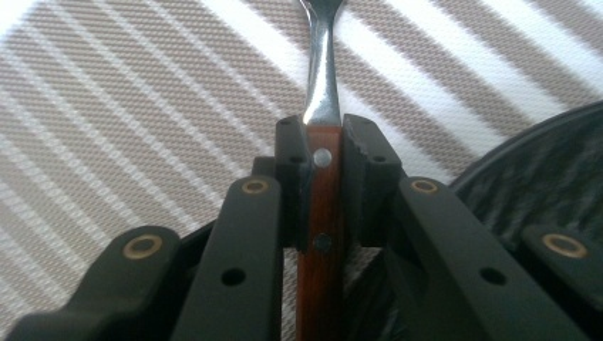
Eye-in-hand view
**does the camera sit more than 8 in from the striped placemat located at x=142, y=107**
no

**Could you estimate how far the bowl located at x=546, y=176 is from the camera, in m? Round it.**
~0.09 m

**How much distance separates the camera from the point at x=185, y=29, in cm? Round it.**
~11 cm

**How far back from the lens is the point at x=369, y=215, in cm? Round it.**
~8 cm

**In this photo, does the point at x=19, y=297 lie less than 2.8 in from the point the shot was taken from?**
no

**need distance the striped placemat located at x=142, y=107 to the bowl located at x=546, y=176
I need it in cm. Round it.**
~13 cm

